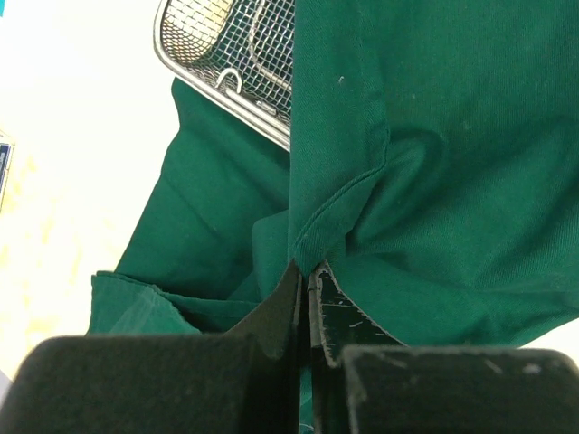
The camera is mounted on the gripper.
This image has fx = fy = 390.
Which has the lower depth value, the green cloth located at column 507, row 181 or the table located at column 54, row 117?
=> the green cloth
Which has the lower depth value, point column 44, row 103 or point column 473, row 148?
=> point column 473, row 148
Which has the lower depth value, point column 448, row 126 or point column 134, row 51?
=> point column 448, row 126
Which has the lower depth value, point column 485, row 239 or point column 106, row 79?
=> point column 485, row 239
